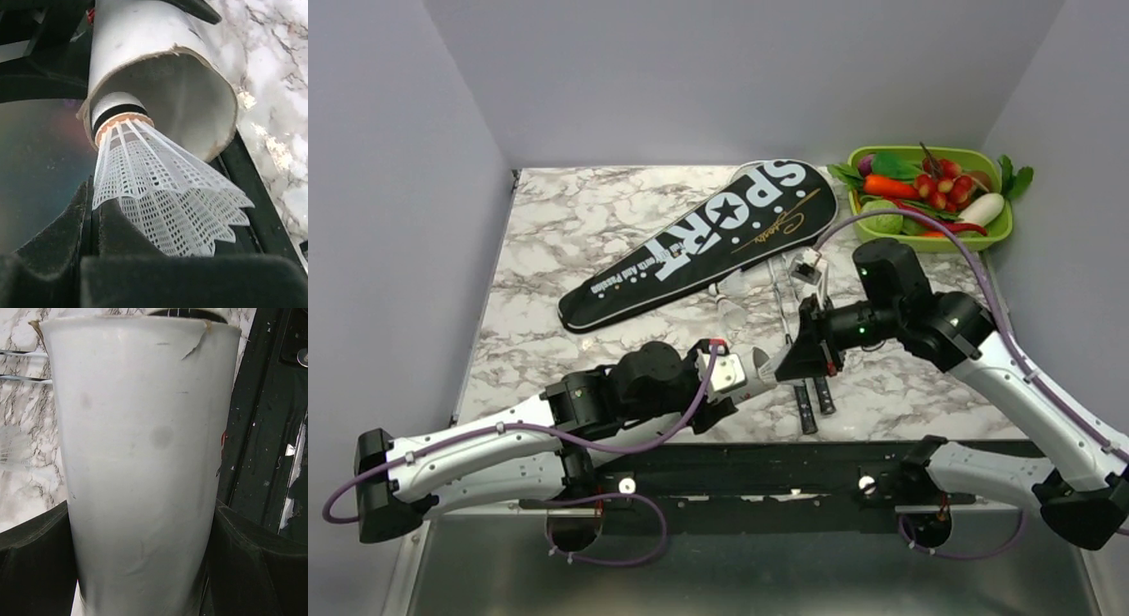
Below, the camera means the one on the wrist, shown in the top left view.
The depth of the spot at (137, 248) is 8.1 centimeters.
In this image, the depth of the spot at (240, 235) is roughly 40.3 centimeters.
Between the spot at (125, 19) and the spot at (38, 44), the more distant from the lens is the spot at (38, 44).
